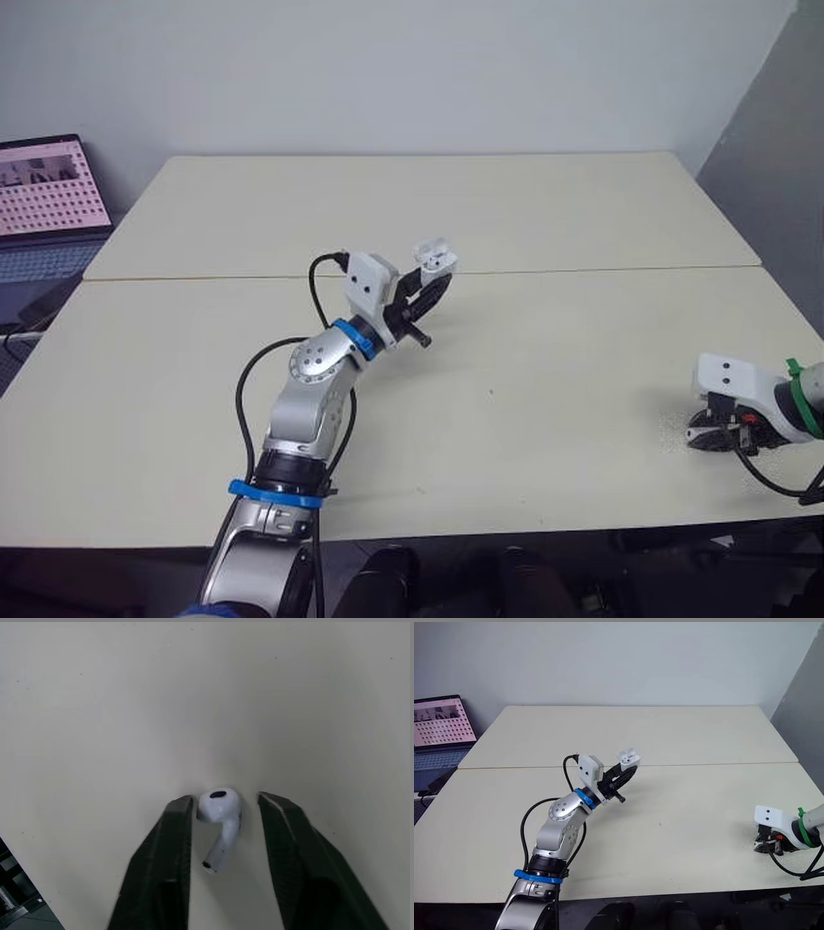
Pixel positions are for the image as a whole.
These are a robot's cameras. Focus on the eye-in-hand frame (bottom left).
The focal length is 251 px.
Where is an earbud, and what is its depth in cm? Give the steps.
Location: (221, 809)
Edges: (215, 873), (220, 788)
Size in pixels = sqrt((220 - 215)^2 + (873 - 788)^2) = 85 px
Real size: about 3.1 cm
Distance from the camera = focal length * real size / size in pixels = 251 * 3.1 / 85 = 9.2 cm
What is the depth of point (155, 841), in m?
0.069
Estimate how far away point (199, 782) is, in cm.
10.4
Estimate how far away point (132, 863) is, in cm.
6.6
